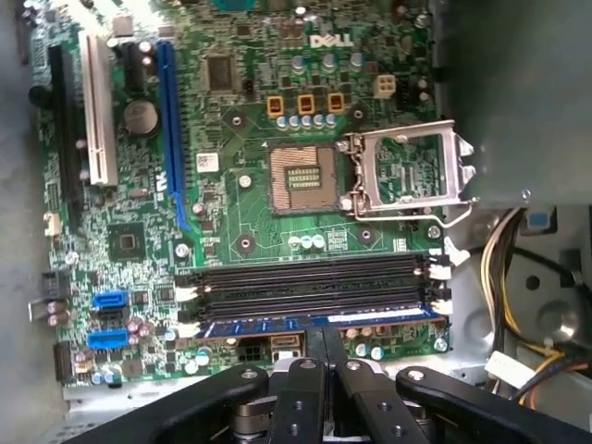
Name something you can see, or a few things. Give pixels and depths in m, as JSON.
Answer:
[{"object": "ram", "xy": [277, 326], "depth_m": 0.208}, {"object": "CPU socket", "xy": [408, 171], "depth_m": 0.229}]

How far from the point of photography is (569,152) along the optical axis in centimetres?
13.8

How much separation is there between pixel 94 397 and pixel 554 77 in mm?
301

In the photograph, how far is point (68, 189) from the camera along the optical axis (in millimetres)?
212

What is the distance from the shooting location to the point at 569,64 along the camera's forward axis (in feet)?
0.443

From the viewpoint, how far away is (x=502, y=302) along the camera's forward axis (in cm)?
23.2

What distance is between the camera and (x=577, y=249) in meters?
0.245

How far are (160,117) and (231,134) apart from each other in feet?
0.142

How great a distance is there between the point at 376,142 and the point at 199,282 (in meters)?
0.134

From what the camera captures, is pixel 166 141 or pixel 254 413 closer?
pixel 254 413

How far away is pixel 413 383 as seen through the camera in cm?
10.4

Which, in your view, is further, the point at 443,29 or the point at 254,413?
the point at 443,29

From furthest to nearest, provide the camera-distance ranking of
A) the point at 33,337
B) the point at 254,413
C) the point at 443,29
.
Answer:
the point at 443,29 > the point at 33,337 > the point at 254,413

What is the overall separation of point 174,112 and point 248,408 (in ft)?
0.562

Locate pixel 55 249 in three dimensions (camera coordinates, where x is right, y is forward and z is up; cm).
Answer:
(-14.7, 22.1, -1.4)

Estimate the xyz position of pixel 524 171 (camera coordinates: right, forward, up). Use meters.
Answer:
(0.103, 0.165, 0.025)

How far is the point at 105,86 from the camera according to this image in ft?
0.698

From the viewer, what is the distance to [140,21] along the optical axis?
0.721 feet
